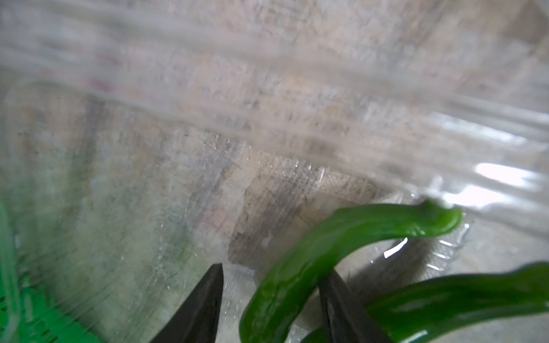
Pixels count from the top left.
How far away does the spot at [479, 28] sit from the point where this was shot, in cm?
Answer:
Maybe 6.5 cm.
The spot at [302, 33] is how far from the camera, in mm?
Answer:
Estimated at 76 mm.
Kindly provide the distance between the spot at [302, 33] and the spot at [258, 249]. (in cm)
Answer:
Roughly 9.6 cm in a straight line.
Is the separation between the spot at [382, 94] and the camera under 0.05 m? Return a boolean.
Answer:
False
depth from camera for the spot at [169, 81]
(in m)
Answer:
It's about 0.092 m away.
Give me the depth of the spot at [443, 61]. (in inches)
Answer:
I'd estimate 2.7 in.
